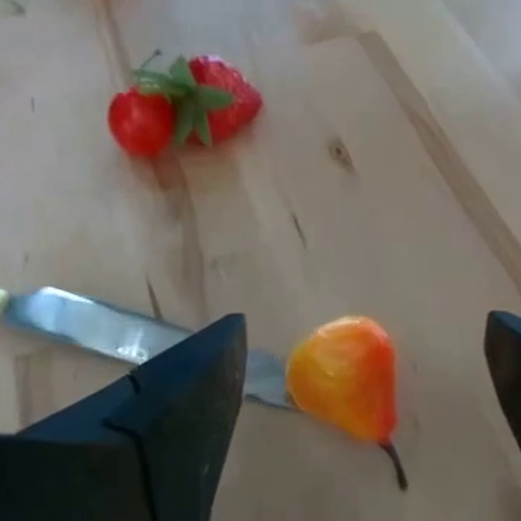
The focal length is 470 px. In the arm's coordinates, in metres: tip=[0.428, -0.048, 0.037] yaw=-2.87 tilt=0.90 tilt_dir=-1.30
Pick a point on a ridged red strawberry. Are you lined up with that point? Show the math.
Ridged red strawberry: at (222, 90)
Going straight down, the gripper lands at: (369, 365)
Gap right in the picture ≈ -0.051 m
Gap up in the picture ≈ 0.098 m
Picture right, in the arm's axes = (cos(yaw), sin(yaw)) = (cos(-2.87), sin(-2.87)) = (-0.963, -0.268)
Picture up, in the arm's axes = (-sin(yaw), cos(yaw)) = (0.268, -0.963)
Move = gap right · picture right + gap up · picture up = -0.051 · (-0.963, -0.268) + 0.098 · (0.268, -0.963) = (0.075, -0.081) m
Goal = tip + move = (0.428, -0.048) + (0.075, -0.081) = (0.503, -0.129) m
Length of the move = √(0.075² + (-0.081)²) = 0.110 m
Lined up (within 0.02 m)? 0.110 ≥ 0.02, so no
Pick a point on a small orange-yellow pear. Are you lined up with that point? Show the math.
Small orange-yellow pear: at (343, 378)
Going straight down, the gripper lands at: (369, 365)
Gap right in the picture ≈ -0.007 m
Gap up in the picture ≈ -0.004 m
Picture right, in the arm's axes = (cos(yaw), sin(yaw)) = (cos(-2.87), sin(-2.87)) = (-0.963, -0.268)
Picture up, in the arm's axes = (-sin(yaw), cos(yaw)) = (0.268, -0.963)
Move = gap right · picture right + gap up · picture up = -0.007 · (-0.963, -0.268) + (-0.004) · (0.268, -0.963) = (0.006, 0.006) m
Goal = tip + move = (0.428, -0.048) + (0.006, 0.006) = (0.434, -0.042) m
Length of the move = √(0.006² + 0.006²) = 0.008 m
Lined up (within 0.02 m)? 0.008 < 0.02, so yes
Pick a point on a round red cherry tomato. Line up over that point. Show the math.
Round red cherry tomato: at (141, 122)
Going straight down, the gripper lands at: (369, 365)
Gap right in the picture ≈ -0.080 m
Gap up in the picture ≈ 0.089 m
Picture right, in the arm's axes = (cos(yaw), sin(yaw)) = (cos(-2.87), sin(-2.87)) = (-0.963, -0.268)
Picture up, in the arm's axes = (-sin(yaw), cos(yaw)) = (0.268, -0.963)
Move = gap right · picture right + gap up · picture up = -0.080 · (-0.963, -0.268) + 0.089 · (0.268, -0.963) = (0.101, -0.064) m
Goal = tip + move = (0.428, -0.048) + (0.101, -0.064) = (0.529, -0.112) m
Length of the move = √(0.101² + (-0.064)²) = 0.120 m
Already lined up (within 0.02 m)? 0.120 ≥ 0.02, so no
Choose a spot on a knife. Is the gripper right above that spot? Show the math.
Knife: at (48, 319)
Going straight down, the gripper lands at: (369, 365)
Gap right in the picture ≈ -0.099 m
Gap up in the picture ≈ 0.017 m
Picture right, in the arm's axes = (cos(yaw), sin(yaw)) = (cos(-2.87), sin(-2.87)) = (-0.963, -0.268)
Picture up, in the arm's axes = (-sin(yaw), cos(yaw)) = (0.268, -0.963)
Move = gap right · picture right + gap up · picture up = -0.099 · (-0.963, -0.268) + 0.017 · (0.268, -0.963) = (0.100, 0.010) m
Goal = tip + move = (0.428, -0.048) + (0.100, 0.010) = (0.528, -0.038) m
Length of the move = √(0.100² + 0.010²) = 0.100 m
Lined up (within 0.02 m)? 0.100 ≥ 0.02, so no
